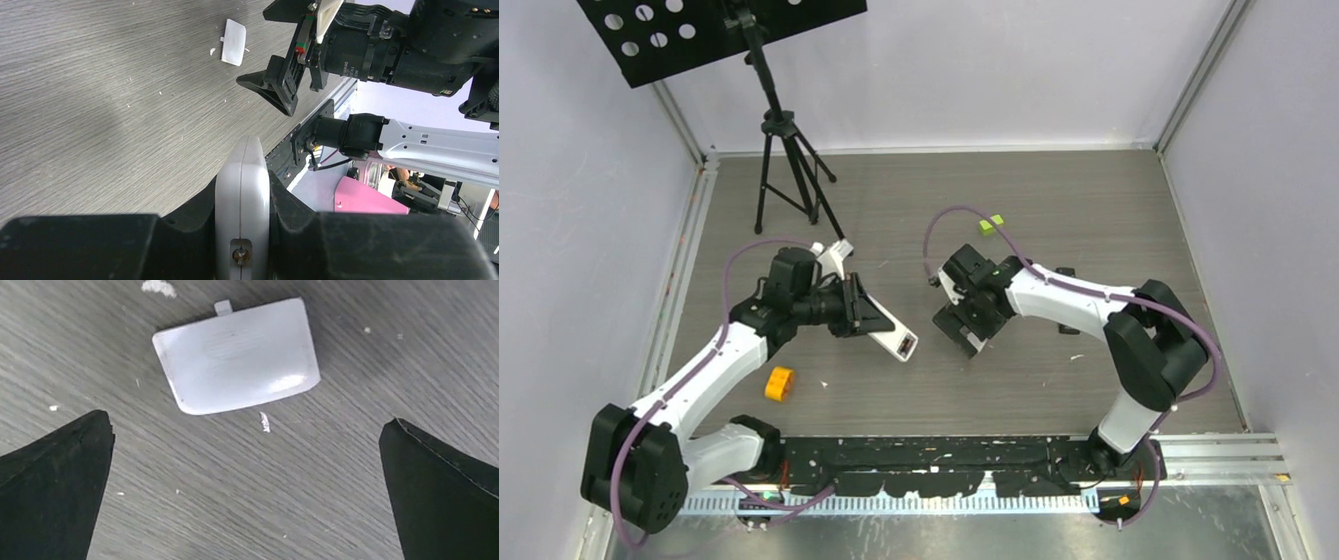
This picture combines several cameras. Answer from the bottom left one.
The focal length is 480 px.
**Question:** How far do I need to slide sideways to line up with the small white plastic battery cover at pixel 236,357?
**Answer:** 3 millimetres to the left

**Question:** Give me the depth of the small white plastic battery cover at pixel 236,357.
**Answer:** roughly 154 millimetres

